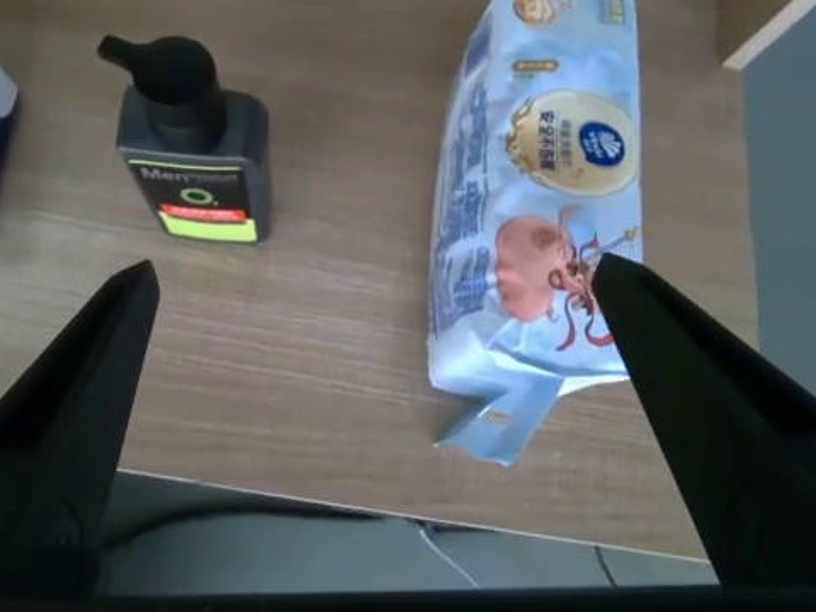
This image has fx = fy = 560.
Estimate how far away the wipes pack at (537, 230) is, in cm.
25.7
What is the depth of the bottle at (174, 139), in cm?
24.1
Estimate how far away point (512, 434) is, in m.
0.250
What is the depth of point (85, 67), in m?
0.363
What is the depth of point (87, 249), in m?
0.329
